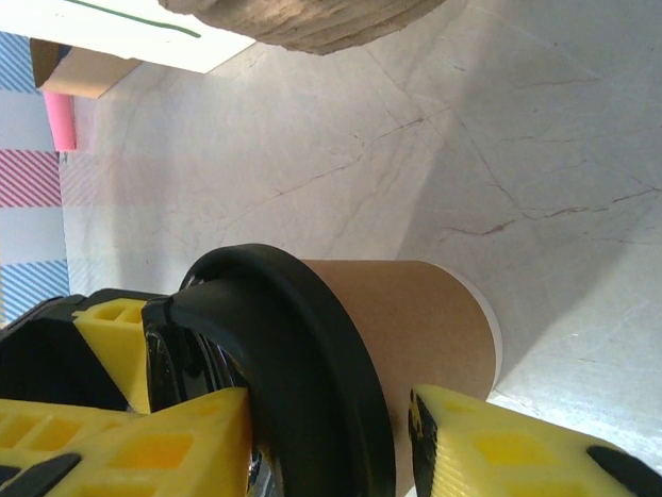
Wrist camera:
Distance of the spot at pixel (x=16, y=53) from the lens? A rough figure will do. Close to 63 cm.
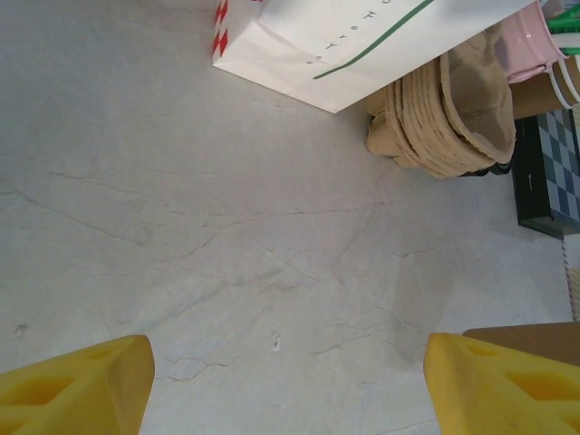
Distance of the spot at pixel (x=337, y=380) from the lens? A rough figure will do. Close to 25 cm.
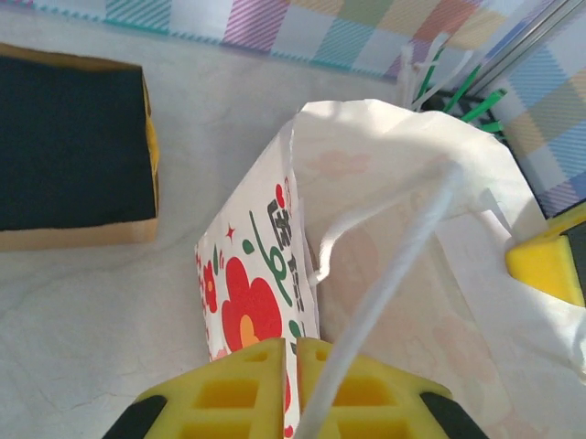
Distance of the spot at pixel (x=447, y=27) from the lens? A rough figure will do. Close to 68 cm.
